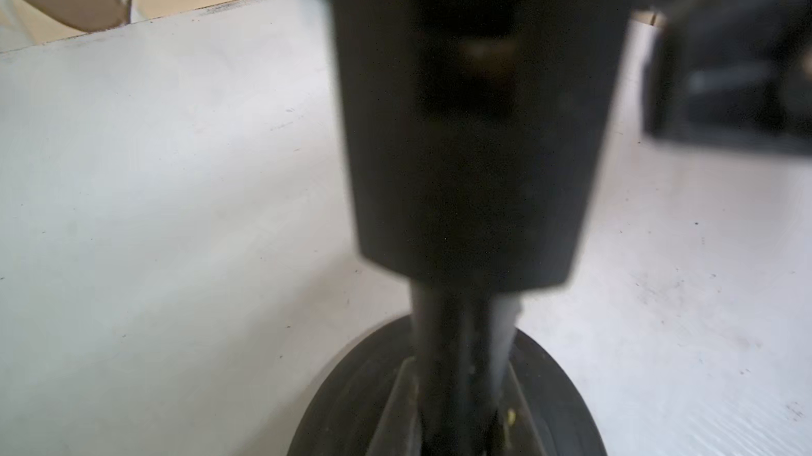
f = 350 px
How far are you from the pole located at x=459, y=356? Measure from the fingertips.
Looks like 0.05 meters.
